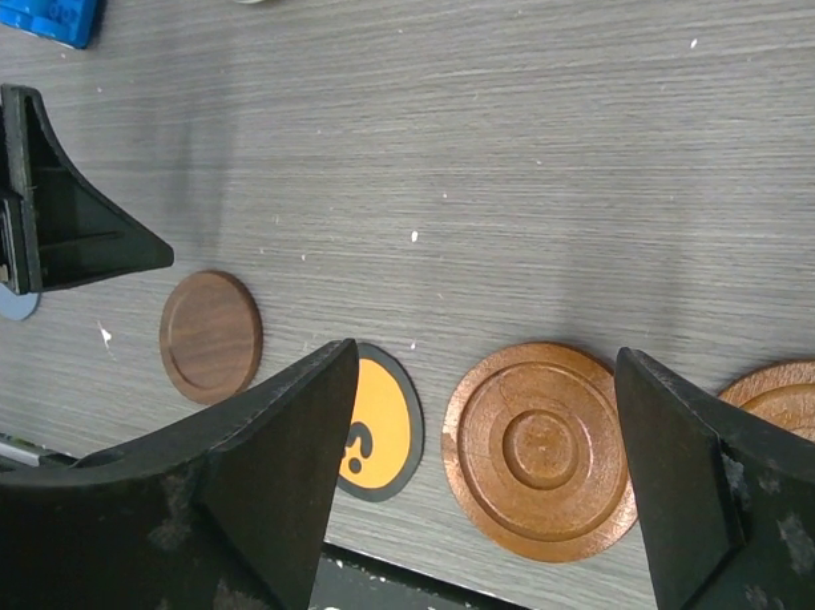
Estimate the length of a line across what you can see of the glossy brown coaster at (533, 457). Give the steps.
True size ~ 10.8 cm
Opposite edges: (515, 347), (553, 561)
Size in the image = sqrt((553 - 515)**2 + (561 - 347)**2) = 217 px
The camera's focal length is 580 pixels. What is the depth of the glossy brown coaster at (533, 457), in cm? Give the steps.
Depth = focal length * true size / size in the image = 580 * 10.8 / 217 = 28.9 cm
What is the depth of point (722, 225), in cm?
26.4
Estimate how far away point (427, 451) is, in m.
0.32
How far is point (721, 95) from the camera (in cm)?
26.4
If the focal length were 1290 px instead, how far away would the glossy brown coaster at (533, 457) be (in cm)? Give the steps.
Depth = focal length * true size / size in the image = 1290 * 10.8 / 217 = 64.2 cm
